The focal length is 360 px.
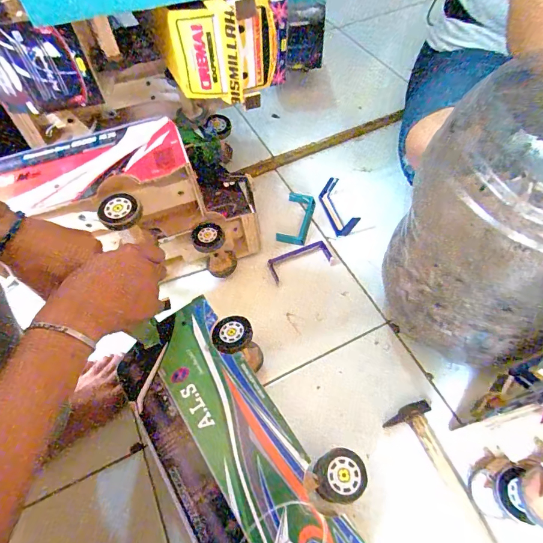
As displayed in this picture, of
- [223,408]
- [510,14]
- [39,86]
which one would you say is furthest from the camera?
[510,14]

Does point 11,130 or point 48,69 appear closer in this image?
point 48,69

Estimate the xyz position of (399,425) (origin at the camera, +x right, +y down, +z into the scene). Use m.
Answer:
(0.170, 0.204, 0.482)

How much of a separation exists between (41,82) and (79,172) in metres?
0.11

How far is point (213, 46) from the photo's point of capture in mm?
441

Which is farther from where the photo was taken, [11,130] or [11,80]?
[11,130]

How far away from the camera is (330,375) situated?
533mm

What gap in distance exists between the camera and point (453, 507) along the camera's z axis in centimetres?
41.4

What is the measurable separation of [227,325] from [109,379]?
0.647 feet

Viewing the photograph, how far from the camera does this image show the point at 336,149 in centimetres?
78.9

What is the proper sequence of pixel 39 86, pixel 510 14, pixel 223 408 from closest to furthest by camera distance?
pixel 223 408, pixel 39 86, pixel 510 14

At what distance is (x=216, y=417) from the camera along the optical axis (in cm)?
40.6

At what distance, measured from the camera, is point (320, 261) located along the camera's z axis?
0.63 meters

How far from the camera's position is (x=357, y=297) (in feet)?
1.96

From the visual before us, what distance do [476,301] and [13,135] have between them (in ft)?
2.27

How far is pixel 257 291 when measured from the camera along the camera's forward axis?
1.994 feet

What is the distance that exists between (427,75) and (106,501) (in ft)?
3.02

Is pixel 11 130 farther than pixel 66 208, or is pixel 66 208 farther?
pixel 11 130

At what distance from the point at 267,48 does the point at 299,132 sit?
0.34 m

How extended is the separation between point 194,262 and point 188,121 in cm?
24.7

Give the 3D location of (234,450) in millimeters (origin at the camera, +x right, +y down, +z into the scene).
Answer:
(-39, 190, 387)

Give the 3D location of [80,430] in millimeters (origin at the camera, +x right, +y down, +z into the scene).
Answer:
(-256, 214, 488)

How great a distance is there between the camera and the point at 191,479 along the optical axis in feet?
1.23
